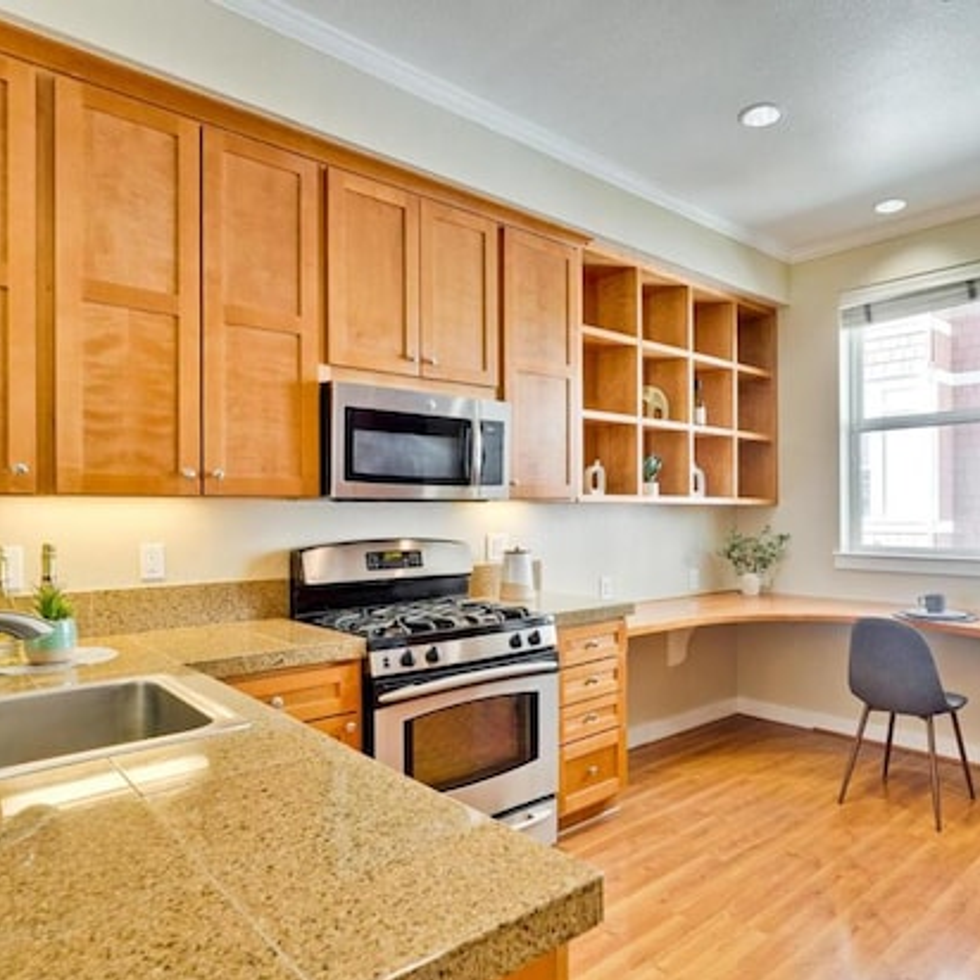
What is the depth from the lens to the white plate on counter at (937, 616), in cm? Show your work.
Opposite edges: (896, 614), (978, 617)
Physical span parallel to the image plane ≈ 38.5 cm
Span in pixels = √((978 - 896)² + (617 - 614)²) = 82 px
Focal length ≈ 770 px
Depth = focal length · physical span / span in pixels = 770 · 38.5 / 82 = 361.5 cm
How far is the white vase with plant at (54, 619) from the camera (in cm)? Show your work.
Opposite edges: (54, 584), (35, 665)
Physical span parallel to the image plane ≈ 20.3 cm
Span in pixels = √((54 - 35)² + (665 - 584)²) = 83 px
Depth = focal length · physical span / span in pixels = 770 · 20.3 / 83 = 188.3 cm
